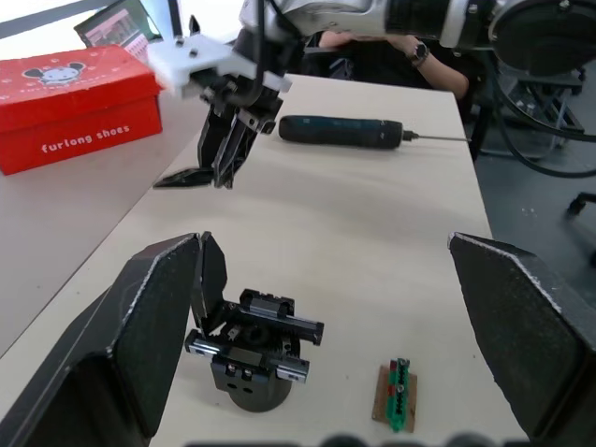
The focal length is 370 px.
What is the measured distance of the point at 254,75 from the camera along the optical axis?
28.0 centimetres

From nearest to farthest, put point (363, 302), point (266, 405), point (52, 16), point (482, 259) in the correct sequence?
1. point (482, 259)
2. point (266, 405)
3. point (363, 302)
4. point (52, 16)

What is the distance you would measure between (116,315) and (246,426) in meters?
0.219

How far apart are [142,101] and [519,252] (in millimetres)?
513

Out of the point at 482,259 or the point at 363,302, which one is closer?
the point at 482,259

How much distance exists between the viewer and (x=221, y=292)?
225 mm

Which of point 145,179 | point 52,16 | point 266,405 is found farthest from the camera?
point 52,16

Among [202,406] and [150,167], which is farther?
[150,167]

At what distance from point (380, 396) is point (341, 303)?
3.30 inches

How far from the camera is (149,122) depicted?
50.4cm

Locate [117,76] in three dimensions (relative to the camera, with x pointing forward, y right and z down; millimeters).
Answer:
(464, -235, -191)

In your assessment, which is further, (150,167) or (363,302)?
(150,167)

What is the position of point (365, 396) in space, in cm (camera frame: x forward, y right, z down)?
(26.0, 4.8, 12.4)

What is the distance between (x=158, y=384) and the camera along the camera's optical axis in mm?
70

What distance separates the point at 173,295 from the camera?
0.079 m

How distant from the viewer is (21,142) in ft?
1.368

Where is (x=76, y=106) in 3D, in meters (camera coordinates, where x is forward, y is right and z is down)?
(0.436, -0.271, -0.143)

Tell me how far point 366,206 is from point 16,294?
13.83 inches

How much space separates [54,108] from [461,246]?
1.599 ft

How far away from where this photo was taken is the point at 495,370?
8.0cm

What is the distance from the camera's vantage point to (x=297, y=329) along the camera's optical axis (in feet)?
0.764

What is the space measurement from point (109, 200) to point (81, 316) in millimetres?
395

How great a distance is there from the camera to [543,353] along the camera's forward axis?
0.065 meters
